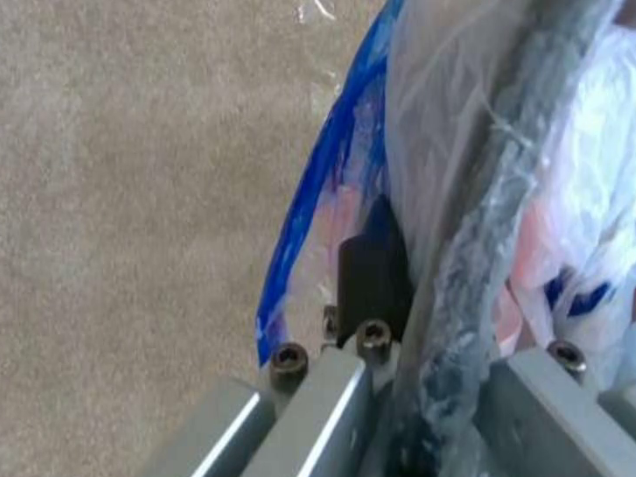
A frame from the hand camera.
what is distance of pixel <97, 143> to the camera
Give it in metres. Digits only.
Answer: 0.443
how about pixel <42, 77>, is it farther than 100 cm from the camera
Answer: nope
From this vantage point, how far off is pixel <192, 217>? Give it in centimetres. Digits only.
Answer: 46.2
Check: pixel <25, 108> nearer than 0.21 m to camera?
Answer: nope
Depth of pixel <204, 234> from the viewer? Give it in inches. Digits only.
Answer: 18.3
